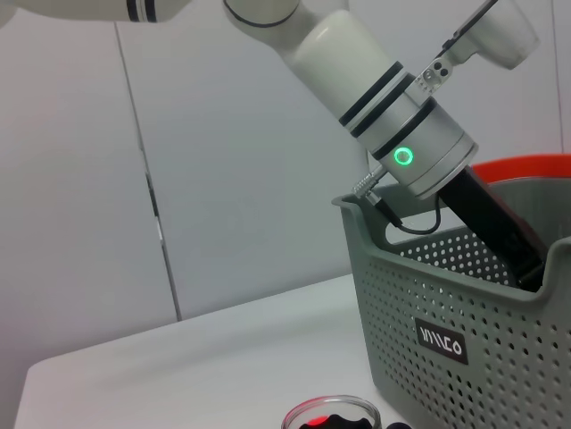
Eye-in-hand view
1. What's the camera depth reading for the point at (156, 290)?
I'd say 87.7 centimetres.
2. Straight-line distance, the point at (156, 290) to the point at (274, 281)?
Around 19.6 centimetres, point to point.
3. In three-dimensional space, how far apart are the point at (254, 90) and the point at (120, 254)?
approx 33.7 centimetres
4. From this vantage point, how far off is the point at (120, 254)?
Maybe 85.5 centimetres.
5. The point at (274, 281) and the point at (76, 100): which is further from the camera?
The point at (274, 281) is further away.
